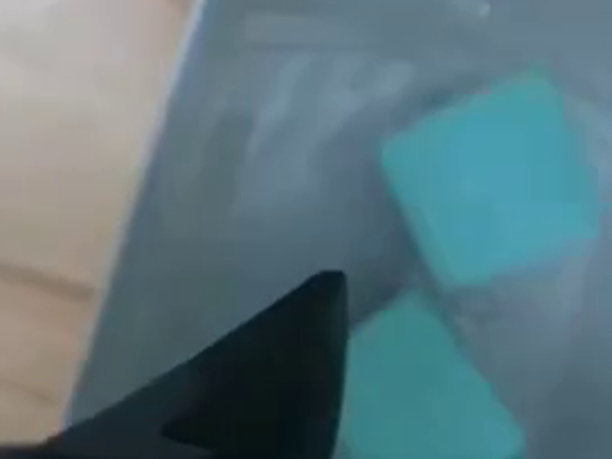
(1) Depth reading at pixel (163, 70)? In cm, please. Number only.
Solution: 15.2
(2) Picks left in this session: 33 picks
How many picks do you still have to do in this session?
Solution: I have 33 picks left to do.
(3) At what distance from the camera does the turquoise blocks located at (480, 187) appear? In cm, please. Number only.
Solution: 13.4
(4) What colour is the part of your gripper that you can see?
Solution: Black
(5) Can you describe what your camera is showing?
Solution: Two turquoise block-like objects lie in or on a grey-blue tray-like surface, with a dark pointed gripper part in front and a light brown surface to the left.
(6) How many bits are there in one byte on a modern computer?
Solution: Eight bits
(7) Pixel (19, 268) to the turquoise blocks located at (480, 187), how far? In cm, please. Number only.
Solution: 8.9
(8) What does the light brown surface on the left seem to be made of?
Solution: It looks like it is made of wood.
